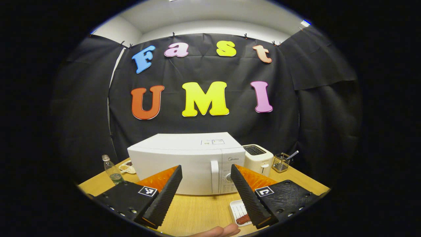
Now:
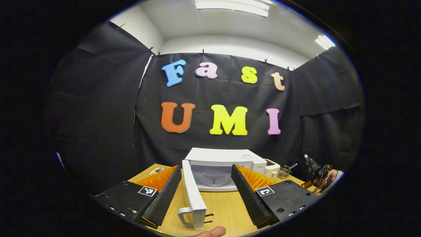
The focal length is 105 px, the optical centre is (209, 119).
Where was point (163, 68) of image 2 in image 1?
[133, 57]
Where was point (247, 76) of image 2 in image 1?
[223, 50]
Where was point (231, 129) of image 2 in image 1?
[208, 109]
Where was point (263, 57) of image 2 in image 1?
[244, 33]
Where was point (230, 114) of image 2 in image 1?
[205, 91]
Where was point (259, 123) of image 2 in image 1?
[243, 99]
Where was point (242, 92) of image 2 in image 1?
[218, 67]
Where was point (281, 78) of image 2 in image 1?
[266, 51]
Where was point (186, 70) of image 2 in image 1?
[156, 54]
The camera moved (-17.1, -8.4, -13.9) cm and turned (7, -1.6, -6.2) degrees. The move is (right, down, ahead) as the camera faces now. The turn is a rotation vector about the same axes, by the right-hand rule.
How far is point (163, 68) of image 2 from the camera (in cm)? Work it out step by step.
In image 1: (133, 57)
Lens distortion: too large to triangulate
Estimated depth: about 88.4 cm
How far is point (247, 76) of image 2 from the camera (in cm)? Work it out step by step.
In image 1: (223, 50)
Lens distortion: too large to triangulate
Estimated depth: about 95.4 cm
